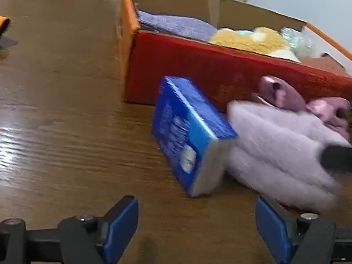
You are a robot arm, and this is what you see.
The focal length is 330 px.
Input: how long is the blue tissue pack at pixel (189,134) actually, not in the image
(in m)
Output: 0.085 m
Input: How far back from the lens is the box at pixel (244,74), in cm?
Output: 29.3 cm
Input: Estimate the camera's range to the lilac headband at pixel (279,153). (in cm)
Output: 22.5 cm
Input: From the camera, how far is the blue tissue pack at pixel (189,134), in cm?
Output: 21.4 cm
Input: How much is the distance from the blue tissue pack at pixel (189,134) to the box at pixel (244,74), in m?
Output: 0.105 m
